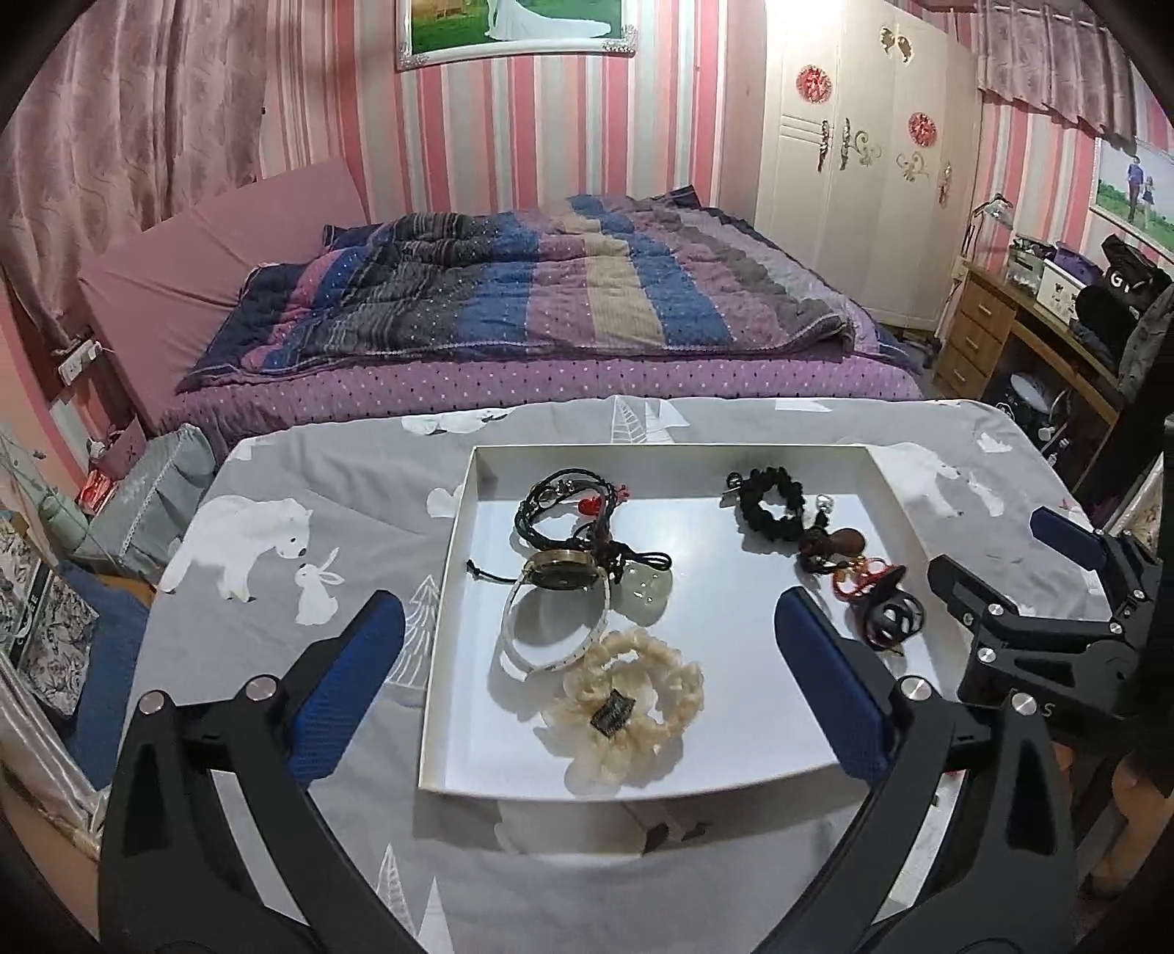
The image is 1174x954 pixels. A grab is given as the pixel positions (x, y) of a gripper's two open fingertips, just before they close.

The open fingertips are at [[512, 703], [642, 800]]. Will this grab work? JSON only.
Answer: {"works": false, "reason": "slips"}

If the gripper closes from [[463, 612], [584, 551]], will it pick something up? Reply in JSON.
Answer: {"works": false, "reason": "slips"}

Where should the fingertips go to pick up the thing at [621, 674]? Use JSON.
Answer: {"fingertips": [[525, 704], [655, 626]]}

